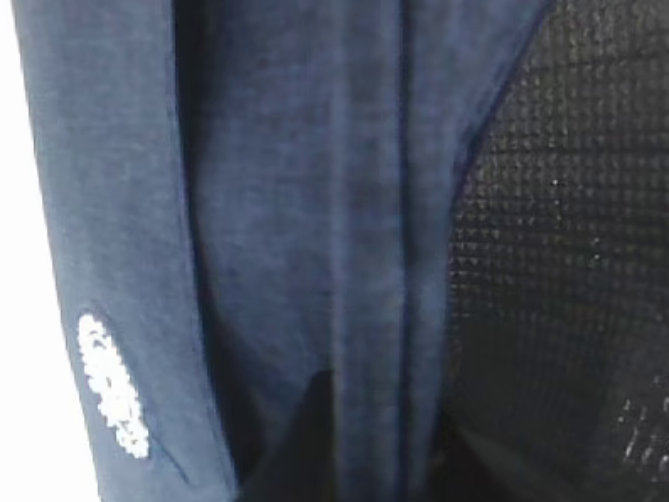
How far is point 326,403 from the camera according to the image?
0.350 feet

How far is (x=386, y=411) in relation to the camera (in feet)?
0.308

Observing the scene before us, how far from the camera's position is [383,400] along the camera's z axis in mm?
94

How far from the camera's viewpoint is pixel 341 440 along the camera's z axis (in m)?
0.095

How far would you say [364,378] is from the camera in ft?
0.308

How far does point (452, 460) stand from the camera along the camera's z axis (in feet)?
0.303

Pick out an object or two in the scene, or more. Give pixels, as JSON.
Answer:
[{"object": "small white logo", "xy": [110, 388]}]

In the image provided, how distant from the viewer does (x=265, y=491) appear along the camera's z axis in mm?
87

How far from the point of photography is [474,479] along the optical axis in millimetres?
89
